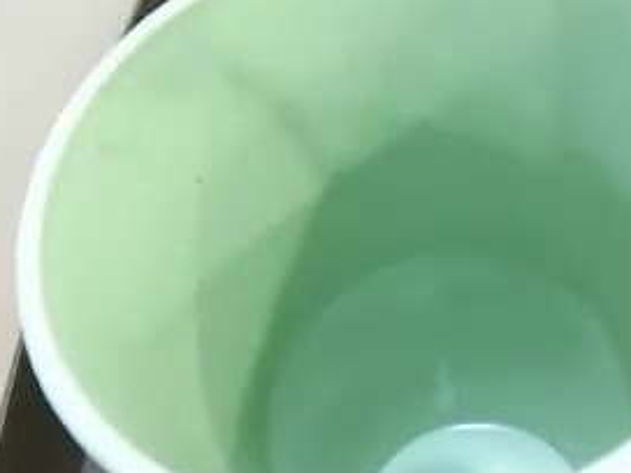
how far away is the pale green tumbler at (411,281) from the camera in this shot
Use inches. 6.8 inches.
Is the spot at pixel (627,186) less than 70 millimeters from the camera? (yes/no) No.
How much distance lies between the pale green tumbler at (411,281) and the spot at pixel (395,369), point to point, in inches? 1.0 inches.
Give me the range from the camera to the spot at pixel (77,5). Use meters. 0.414 meters.
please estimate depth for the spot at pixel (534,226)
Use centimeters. 15.5 centimeters.
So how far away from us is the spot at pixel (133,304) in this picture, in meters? 0.123 meters.
